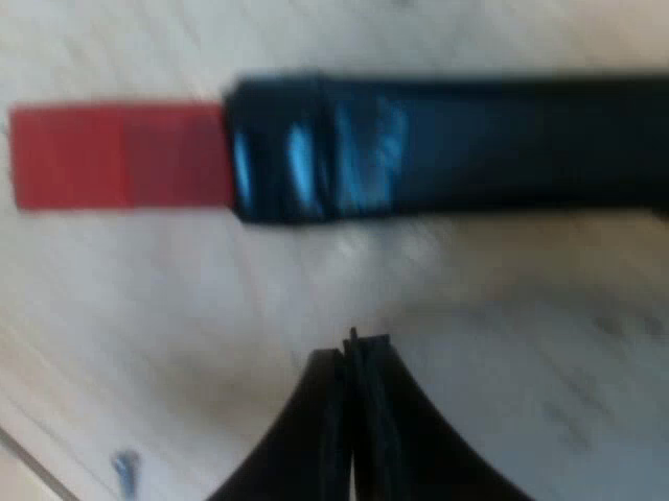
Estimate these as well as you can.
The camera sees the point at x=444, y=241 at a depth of 4.9 in.
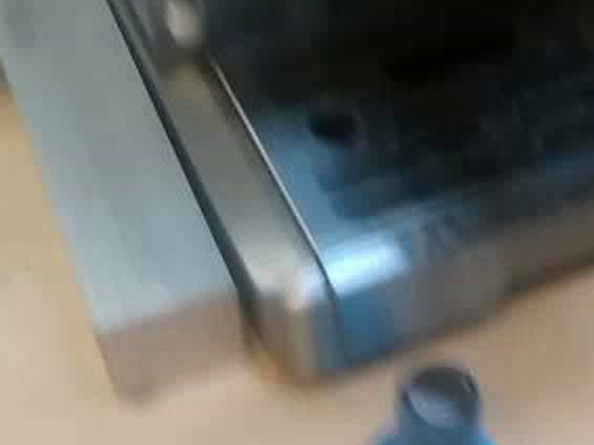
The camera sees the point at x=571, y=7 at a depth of 20.0 in.
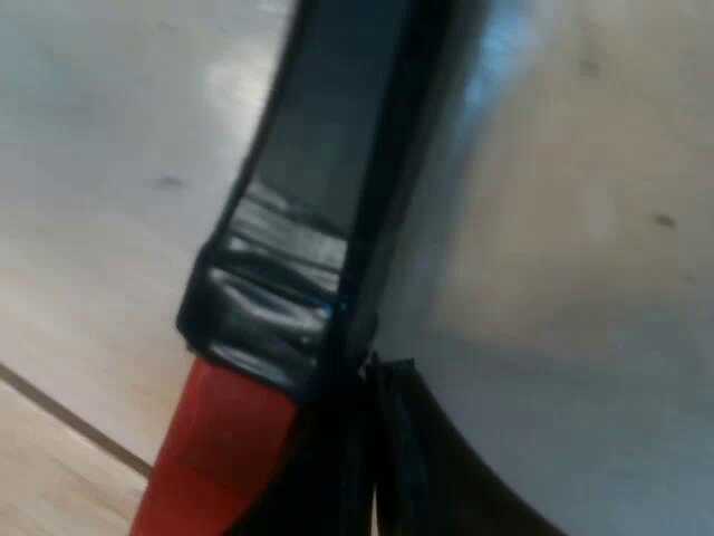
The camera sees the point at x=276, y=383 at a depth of 4.0 in.
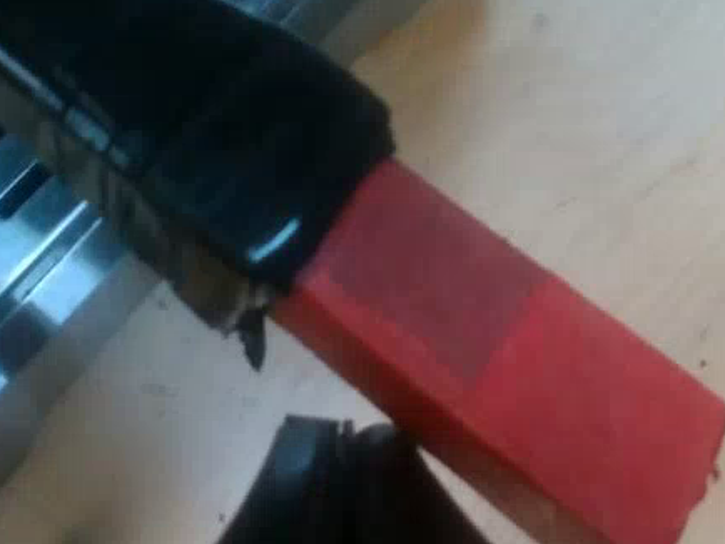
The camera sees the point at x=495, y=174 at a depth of 13.6 in.
